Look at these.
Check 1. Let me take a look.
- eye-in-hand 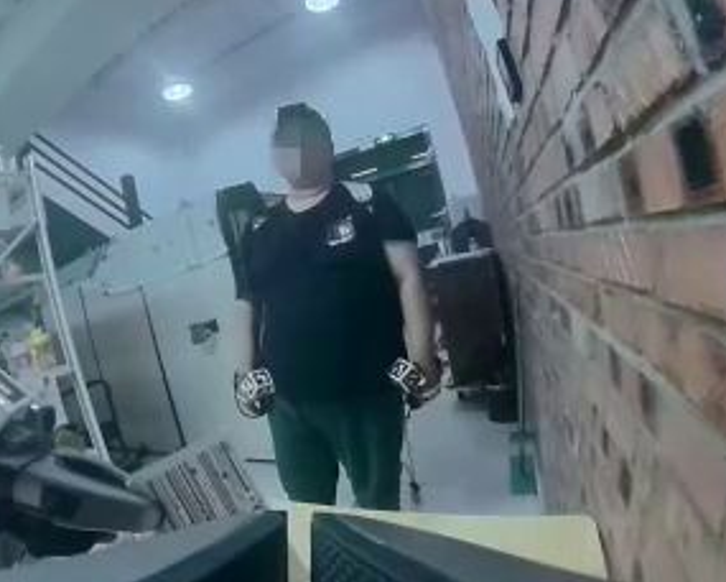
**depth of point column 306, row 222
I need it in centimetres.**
Roughly 111.7 centimeters from the viewpoint.

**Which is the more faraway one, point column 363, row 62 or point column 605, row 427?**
That's point column 363, row 62.

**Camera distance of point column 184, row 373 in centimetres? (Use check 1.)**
Estimated at 244.7 centimeters.

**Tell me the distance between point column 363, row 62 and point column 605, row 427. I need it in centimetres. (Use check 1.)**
Straight line: 514.7 centimeters.

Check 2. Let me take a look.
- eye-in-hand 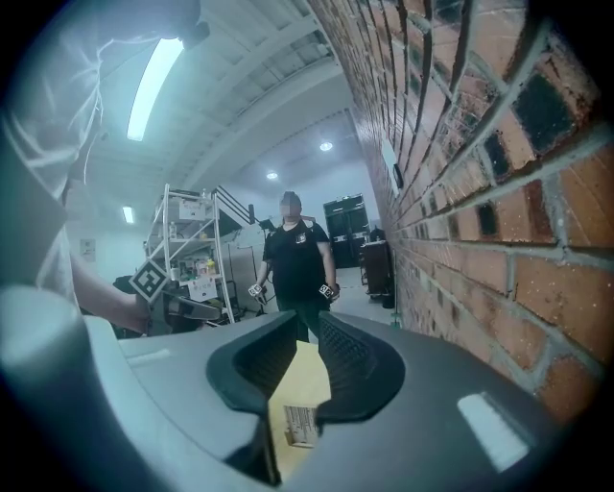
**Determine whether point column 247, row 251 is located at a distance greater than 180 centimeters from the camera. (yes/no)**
Yes

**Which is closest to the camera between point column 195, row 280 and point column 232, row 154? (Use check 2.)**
Point column 195, row 280.

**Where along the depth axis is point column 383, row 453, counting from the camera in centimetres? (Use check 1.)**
The camera is 117.2 centimeters from point column 383, row 453.

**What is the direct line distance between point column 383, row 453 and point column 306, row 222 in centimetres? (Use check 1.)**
It comes to 75.4 centimeters.

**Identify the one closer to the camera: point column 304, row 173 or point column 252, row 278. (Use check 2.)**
Point column 252, row 278 is closer.

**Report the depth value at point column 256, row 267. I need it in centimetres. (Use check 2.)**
About 264.4 centimeters from the camera.

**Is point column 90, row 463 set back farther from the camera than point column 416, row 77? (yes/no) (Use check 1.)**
No

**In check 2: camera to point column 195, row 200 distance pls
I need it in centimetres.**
It's about 133.9 centimeters away.

